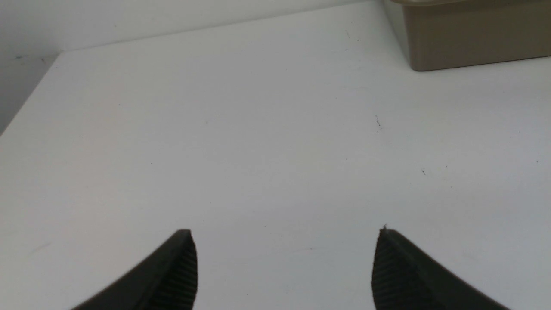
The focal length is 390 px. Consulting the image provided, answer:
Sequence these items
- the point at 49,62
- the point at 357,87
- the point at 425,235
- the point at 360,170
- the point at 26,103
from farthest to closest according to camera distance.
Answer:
the point at 49,62
the point at 26,103
the point at 357,87
the point at 360,170
the point at 425,235

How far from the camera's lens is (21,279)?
0.993 feet

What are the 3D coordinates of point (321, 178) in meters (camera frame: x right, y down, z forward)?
(0.037, 0.016, 0.330)

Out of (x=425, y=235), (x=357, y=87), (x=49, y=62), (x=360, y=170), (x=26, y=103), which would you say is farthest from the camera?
(x=49, y=62)

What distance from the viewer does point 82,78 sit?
1.694ft

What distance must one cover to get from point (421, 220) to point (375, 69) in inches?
7.90

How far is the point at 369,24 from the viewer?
1.647 feet

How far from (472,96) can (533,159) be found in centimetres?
8.4

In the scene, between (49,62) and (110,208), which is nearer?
(110,208)

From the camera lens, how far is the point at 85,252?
1.025 ft

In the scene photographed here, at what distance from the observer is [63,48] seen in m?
0.576

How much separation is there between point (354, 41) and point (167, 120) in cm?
24.4

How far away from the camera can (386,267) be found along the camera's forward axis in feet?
0.350

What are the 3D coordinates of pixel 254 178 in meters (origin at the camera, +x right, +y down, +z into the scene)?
(-0.020, 0.016, 0.343)

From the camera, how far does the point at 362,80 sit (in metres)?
0.418

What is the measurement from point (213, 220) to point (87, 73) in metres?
0.334

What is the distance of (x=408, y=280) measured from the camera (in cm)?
9.3

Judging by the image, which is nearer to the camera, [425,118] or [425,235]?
[425,235]

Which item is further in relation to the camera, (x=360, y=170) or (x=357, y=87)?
(x=357, y=87)

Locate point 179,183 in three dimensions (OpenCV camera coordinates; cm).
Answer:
(-8.9, 2.1, 35.3)

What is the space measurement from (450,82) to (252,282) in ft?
0.886

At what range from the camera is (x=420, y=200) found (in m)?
0.299

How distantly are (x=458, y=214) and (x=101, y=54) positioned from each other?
507 mm
